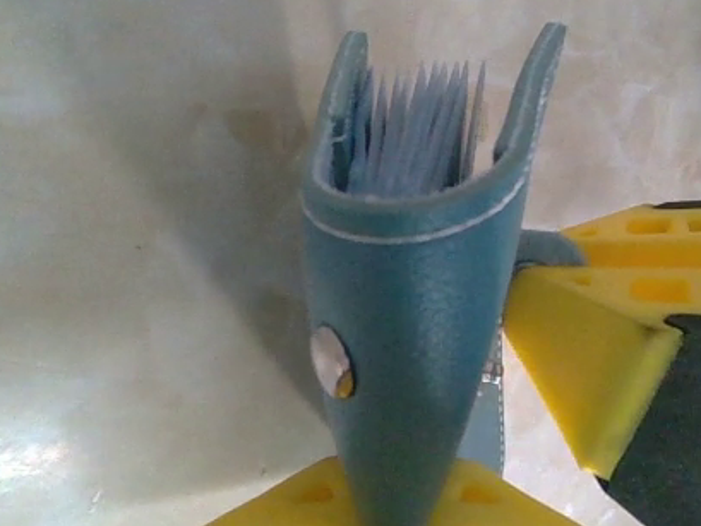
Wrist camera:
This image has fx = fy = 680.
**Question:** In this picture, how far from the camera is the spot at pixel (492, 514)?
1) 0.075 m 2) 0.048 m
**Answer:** 1

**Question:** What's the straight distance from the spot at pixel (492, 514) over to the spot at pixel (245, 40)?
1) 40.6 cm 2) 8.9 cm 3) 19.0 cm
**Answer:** 2

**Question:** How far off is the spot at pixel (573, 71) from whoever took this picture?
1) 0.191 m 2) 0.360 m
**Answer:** 1

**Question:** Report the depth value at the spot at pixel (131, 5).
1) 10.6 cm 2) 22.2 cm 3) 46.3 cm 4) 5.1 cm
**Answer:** 1

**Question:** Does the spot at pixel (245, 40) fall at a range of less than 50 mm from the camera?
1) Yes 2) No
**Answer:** 2

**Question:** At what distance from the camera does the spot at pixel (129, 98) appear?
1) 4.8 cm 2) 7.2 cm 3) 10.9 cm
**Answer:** 3

